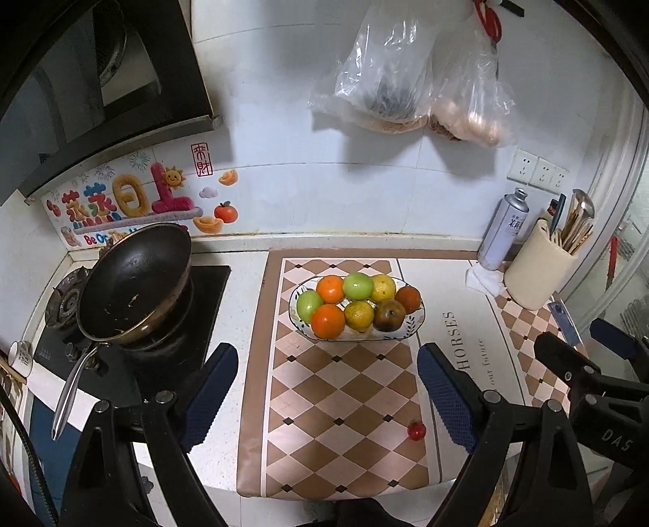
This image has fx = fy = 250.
Prompt: Which one's nearer, the checked mat at pixel (325, 405) or the wall sticker at pixel (122, 203)?
Response: the checked mat

Prompt: What is the distance between the wall sticker at pixel (122, 203) and the counter at pixel (243, 280), measured point to point?
Response: about 17.0 inches

Prompt: What's the as-the-crow-flies distance from pixel (197, 412) to the checked mat at pixel (325, 405)?
Response: about 13.9 inches

Prompt: Pixel (230, 399) or pixel (516, 325): which one is nearer the camera?
Response: pixel (230, 399)

Prompt: depth of the counter at pixel (243, 280)
Response: about 22.2 inches

Prompt: Pixel (384, 104) or pixel (197, 412): which one is nearer the camera?
Response: pixel (197, 412)

Prompt: does pixel (249, 440) sit closer to the lens than pixel (415, 400) does
Answer yes or no.
Response: yes

